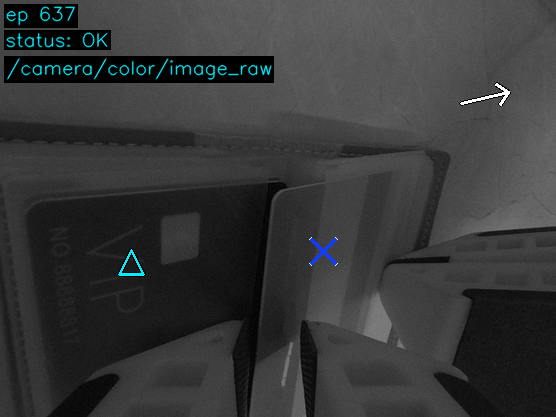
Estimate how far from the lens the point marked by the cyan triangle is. Approximately 69 mm.
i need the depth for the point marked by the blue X The camera is 97 mm from the point marked by the blue X.
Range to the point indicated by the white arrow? Approximately 144 mm.
